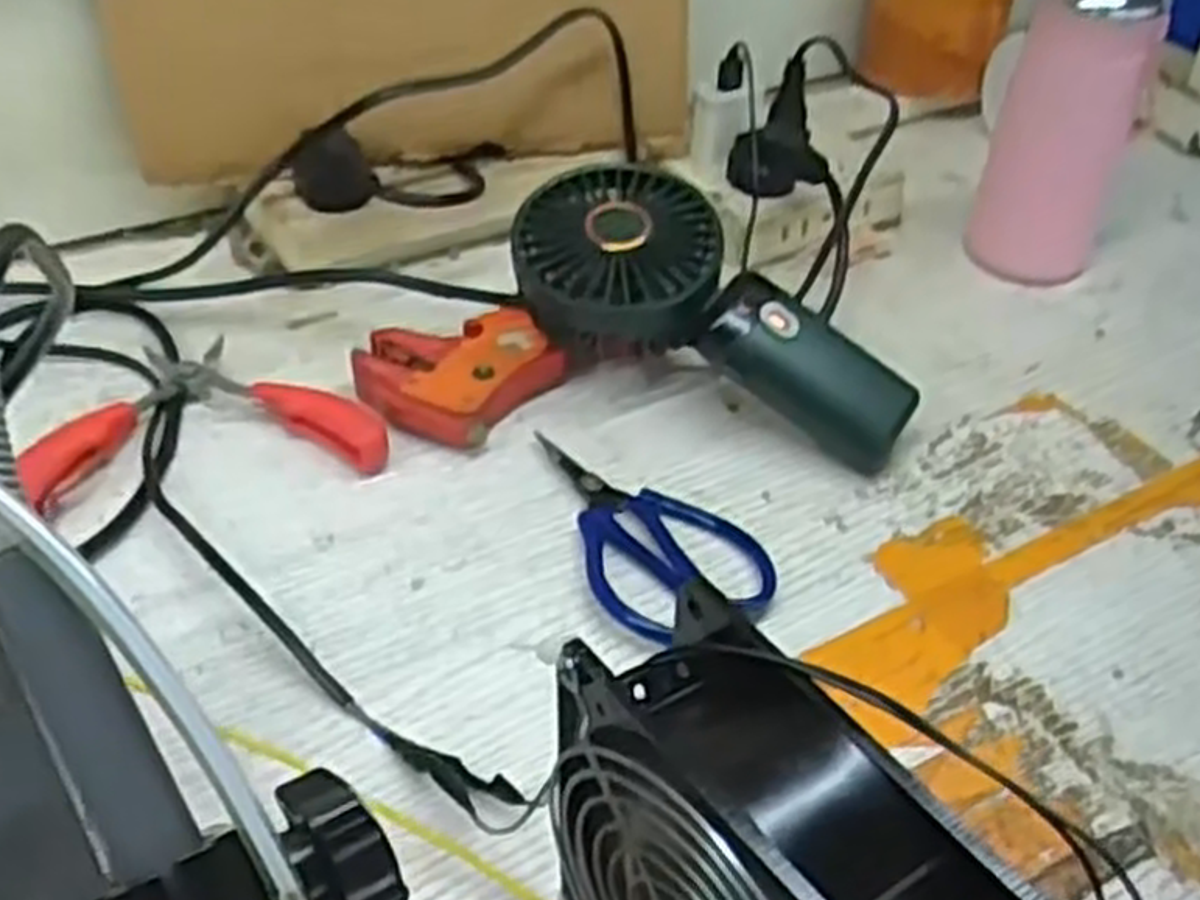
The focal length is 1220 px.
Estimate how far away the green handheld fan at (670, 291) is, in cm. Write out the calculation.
Opposite edges: (515, 216), (917, 392)
True size across the view ≈ 18.7 cm
Size in the image = √((917 - 515)² + (392 - 216)²) = 439 px
Depth = focal length · true size / size in the image = 1220 · 18.7 / 439 = 52.0 cm
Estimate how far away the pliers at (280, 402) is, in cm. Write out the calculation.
Opposite edges: (17, 465), (382, 420)
True size across the view ≈ 15.1 cm
Size in the image = √((382 - 17)² + (465 - 420)²) = 368 px
Depth = focal length · true size / size in the image = 1220 · 15.1 / 368 = 50.1 cm
